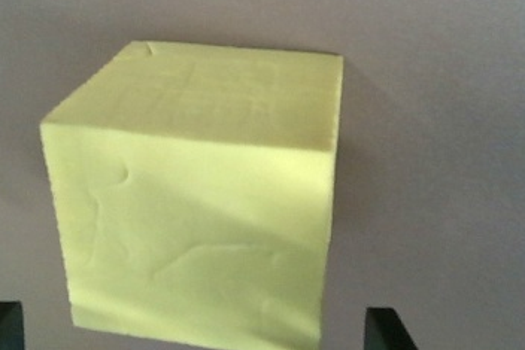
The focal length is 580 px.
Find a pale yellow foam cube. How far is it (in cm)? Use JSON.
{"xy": [191, 152], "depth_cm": 11.9}
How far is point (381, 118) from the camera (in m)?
0.17
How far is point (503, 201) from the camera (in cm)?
17.3
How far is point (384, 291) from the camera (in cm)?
19.6
